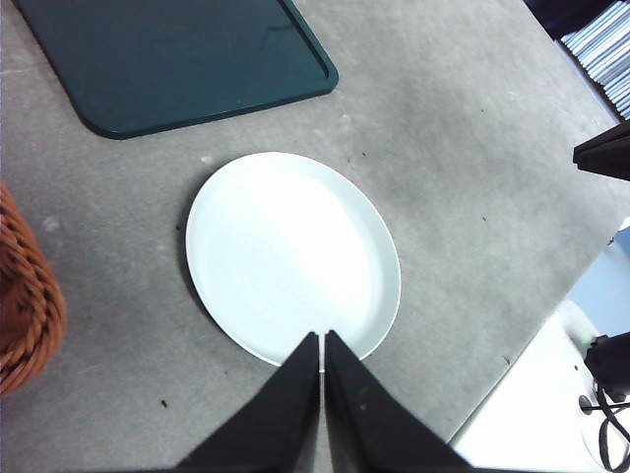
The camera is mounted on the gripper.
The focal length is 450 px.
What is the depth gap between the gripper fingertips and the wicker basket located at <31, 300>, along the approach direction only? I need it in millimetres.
approx. 84 mm

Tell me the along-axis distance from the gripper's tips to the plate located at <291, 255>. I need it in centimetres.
approx. 23.4 cm

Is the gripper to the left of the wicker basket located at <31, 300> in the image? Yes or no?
no

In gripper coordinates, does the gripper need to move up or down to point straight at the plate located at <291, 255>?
down

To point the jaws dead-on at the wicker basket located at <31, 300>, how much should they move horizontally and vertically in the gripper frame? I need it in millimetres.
left by 138 mm, down by 31 mm

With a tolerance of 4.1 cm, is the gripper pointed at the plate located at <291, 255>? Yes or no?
no

